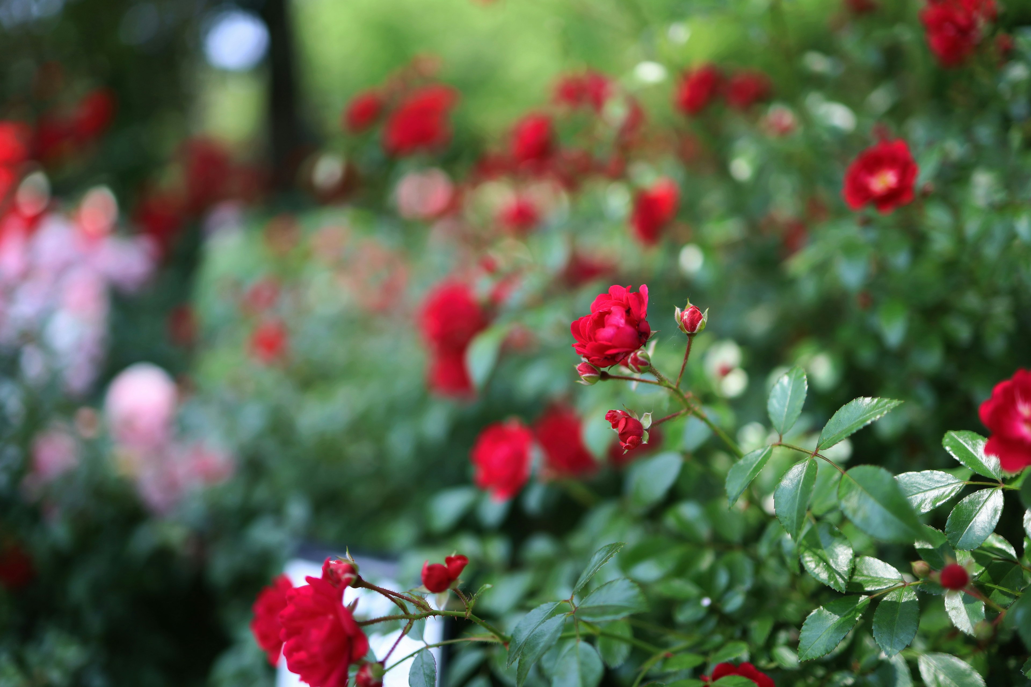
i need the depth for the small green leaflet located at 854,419 ~283 millimeters
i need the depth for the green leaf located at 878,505 ~259 millimeters
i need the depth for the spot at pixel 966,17 ~415 millimeters
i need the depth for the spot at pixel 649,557 ~403 millimeters
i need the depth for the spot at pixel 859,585 ~306 millimeters
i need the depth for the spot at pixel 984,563 ~308 millimeters
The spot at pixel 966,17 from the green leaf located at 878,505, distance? ~312 millimeters
